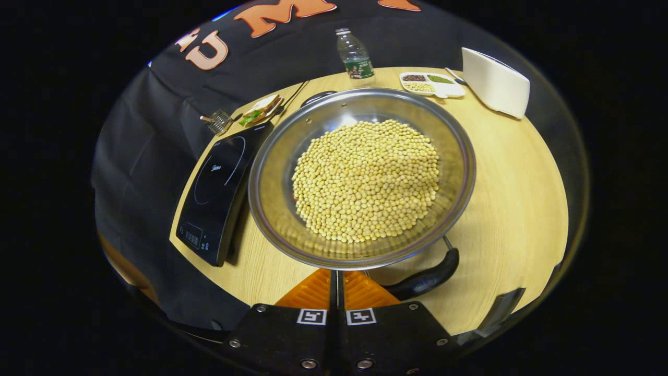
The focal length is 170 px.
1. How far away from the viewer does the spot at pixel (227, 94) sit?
about 55 centimeters
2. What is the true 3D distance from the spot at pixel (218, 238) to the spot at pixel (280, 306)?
about 23 centimeters
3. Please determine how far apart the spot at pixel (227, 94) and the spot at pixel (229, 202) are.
about 74 centimeters
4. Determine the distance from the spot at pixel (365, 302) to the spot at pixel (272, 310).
about 5 centimeters
